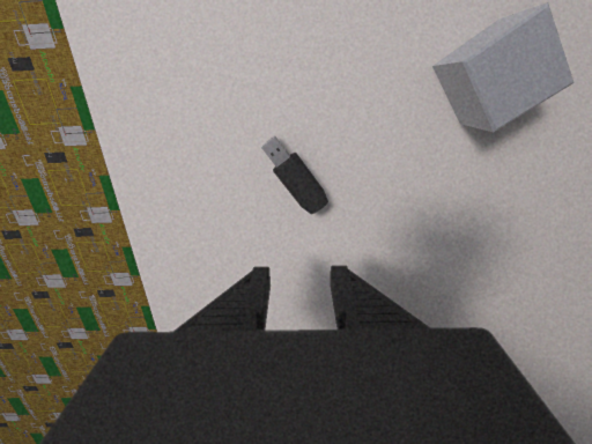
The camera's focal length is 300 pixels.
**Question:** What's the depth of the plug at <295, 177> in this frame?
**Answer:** 0.144 m

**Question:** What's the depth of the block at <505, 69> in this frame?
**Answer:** 0.108 m

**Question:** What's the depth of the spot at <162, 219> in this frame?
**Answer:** 0.168 m

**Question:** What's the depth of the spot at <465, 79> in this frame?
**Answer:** 0.113 m

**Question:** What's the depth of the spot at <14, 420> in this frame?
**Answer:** 1.660 m

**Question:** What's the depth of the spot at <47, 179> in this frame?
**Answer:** 1.088 m

